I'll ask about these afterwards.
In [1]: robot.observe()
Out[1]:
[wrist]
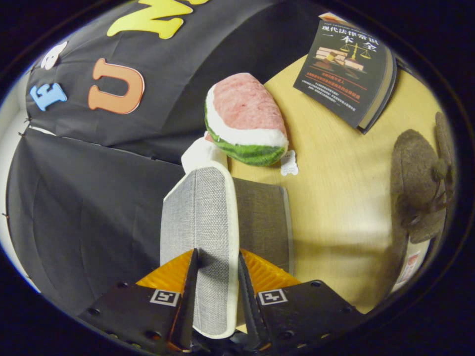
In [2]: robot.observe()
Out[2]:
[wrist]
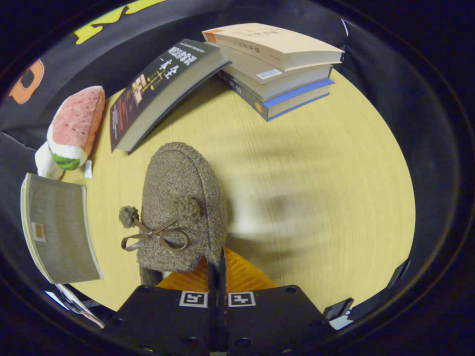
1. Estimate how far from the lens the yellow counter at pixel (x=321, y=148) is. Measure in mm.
About 215 millimetres.
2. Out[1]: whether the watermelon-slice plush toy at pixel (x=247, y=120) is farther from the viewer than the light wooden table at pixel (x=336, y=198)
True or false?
True.
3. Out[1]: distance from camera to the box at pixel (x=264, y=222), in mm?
About 209 millimetres.
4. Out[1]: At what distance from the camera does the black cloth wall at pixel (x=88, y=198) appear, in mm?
About 588 millimetres.
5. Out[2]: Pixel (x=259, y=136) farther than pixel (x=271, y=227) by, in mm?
About 35 millimetres.
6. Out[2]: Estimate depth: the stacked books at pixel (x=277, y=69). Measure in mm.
About 155 millimetres.
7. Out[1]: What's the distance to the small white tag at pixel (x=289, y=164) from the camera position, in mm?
About 293 millimetres.
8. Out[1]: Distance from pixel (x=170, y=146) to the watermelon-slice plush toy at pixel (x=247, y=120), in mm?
About 691 millimetres.
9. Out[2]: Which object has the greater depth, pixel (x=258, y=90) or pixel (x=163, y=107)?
Pixel (x=163, y=107).
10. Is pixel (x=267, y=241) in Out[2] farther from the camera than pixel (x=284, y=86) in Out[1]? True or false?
False.
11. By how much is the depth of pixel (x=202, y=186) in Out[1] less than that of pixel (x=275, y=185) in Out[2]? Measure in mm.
44 millimetres.
